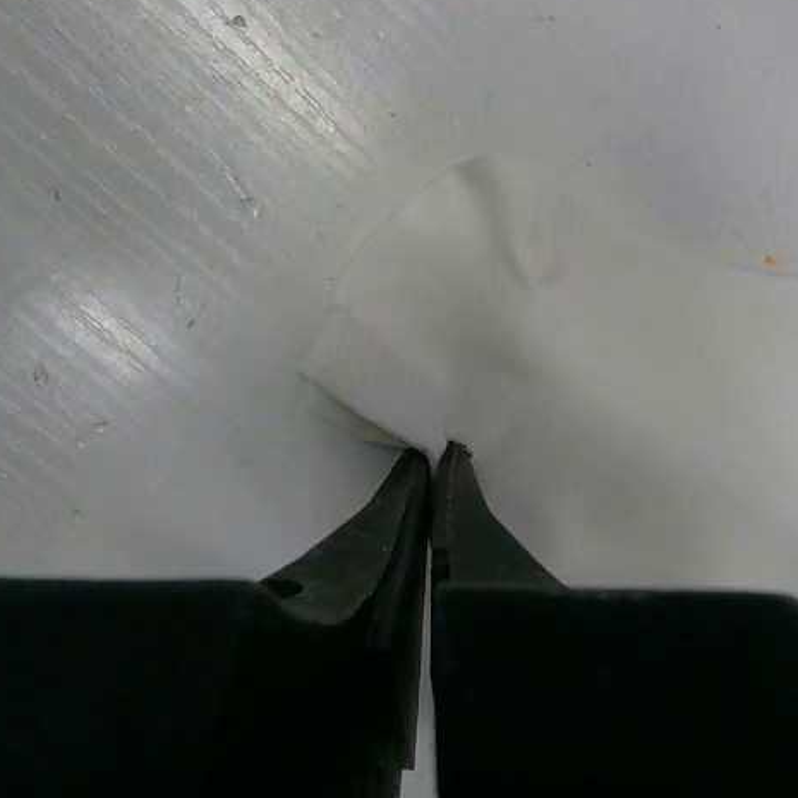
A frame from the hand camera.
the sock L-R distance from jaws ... right 5.7 cm
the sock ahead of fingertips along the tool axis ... 1.5 cm
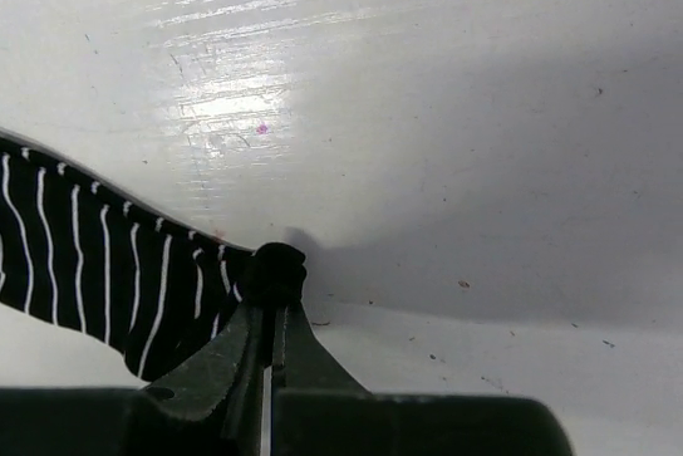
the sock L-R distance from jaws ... left 9.2 cm
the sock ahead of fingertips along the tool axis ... 3.4 cm
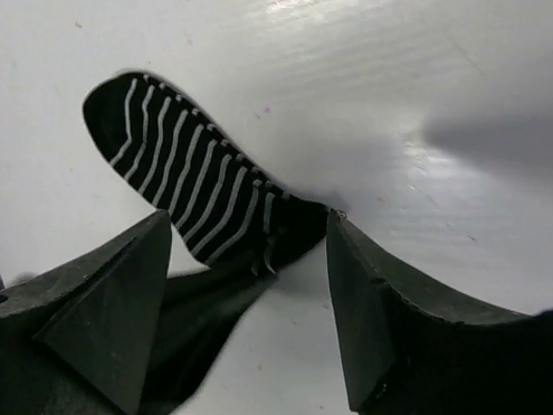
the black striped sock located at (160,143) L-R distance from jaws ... left 5.5 cm
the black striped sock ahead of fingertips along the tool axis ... 9.3 cm
